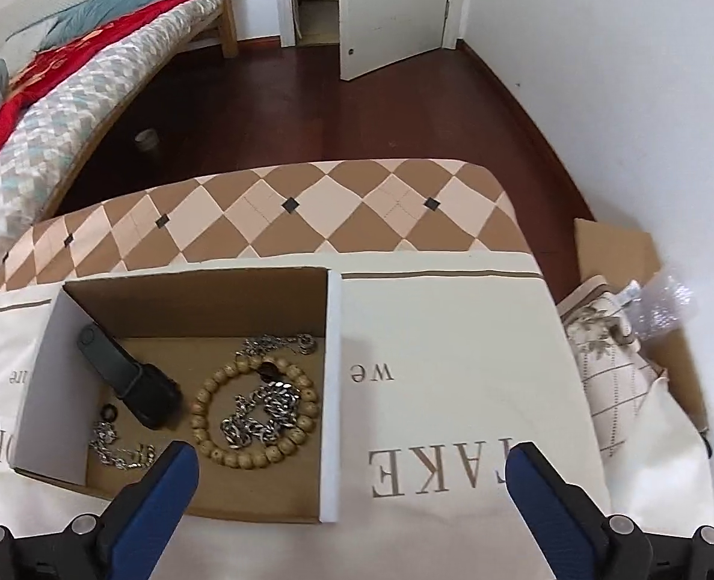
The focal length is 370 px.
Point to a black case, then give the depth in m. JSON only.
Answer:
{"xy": [130, 377], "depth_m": 0.176}

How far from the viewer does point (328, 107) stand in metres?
1.270

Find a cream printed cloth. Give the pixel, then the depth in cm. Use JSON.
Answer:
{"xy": [462, 412], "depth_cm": 21.6}

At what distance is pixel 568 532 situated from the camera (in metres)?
0.062

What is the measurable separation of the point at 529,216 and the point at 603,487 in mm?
920

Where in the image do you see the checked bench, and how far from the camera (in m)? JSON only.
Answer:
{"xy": [330, 214], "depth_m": 0.306}

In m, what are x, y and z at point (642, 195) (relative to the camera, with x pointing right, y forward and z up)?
(0.664, 0.663, 0.250)

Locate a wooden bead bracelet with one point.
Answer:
(209, 406)

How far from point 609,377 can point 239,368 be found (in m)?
0.544

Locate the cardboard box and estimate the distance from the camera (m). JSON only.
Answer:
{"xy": [332, 398], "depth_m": 0.148}

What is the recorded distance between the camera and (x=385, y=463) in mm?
198

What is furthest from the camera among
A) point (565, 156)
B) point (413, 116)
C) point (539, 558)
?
point (413, 116)

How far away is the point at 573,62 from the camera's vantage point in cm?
82.6

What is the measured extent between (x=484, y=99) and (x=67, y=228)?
155.9 cm

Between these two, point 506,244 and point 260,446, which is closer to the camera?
point 260,446

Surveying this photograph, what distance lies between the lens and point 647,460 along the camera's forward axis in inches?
15.67

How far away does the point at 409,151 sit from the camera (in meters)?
1.111

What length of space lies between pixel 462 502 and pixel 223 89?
1729mm

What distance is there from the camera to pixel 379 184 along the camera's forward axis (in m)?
0.329

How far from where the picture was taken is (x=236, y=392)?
217 mm

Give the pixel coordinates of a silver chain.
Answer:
[264,412]

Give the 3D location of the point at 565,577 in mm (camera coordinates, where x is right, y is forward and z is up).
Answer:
(51, 57, -66)

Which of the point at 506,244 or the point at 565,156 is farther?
the point at 565,156
